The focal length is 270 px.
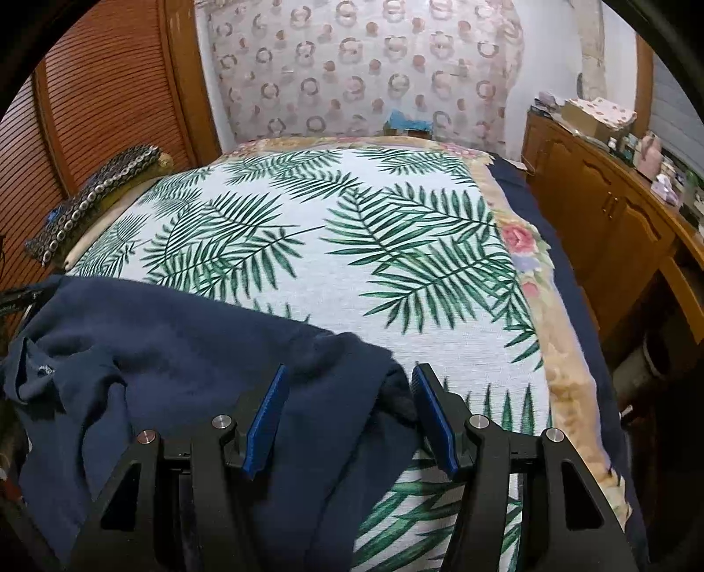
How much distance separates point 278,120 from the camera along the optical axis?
1.683 meters

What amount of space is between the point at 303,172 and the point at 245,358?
28.4cm

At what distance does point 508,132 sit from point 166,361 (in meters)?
2.139

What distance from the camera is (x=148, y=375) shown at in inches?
5.35

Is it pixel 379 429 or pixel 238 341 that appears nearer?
pixel 379 429

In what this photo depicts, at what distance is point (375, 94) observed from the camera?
1464 millimetres

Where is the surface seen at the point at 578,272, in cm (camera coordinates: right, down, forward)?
(106.7, -13.8, 95.8)

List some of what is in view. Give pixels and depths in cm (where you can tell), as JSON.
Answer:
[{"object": "wooden cupboard", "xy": [616, 228]}, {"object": "curtain", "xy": [374, 65], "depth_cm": 129.9}, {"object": "bed", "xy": [329, 264], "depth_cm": 22.0}, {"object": "shirt", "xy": [176, 352], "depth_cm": 14.5}]

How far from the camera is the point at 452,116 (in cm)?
144.5

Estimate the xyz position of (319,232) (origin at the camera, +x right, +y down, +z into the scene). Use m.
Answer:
(-0.030, -0.064, 0.249)

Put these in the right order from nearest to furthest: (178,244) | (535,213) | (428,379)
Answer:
(428,379) → (178,244) → (535,213)

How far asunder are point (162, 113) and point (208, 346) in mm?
1303

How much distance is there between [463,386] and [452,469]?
93mm

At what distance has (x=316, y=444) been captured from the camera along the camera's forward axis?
0.371ft

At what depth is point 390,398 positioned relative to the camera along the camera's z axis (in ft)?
0.438

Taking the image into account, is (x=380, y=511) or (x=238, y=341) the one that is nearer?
(x=380, y=511)

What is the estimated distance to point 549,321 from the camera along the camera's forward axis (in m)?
0.460

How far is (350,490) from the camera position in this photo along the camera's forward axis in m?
0.106
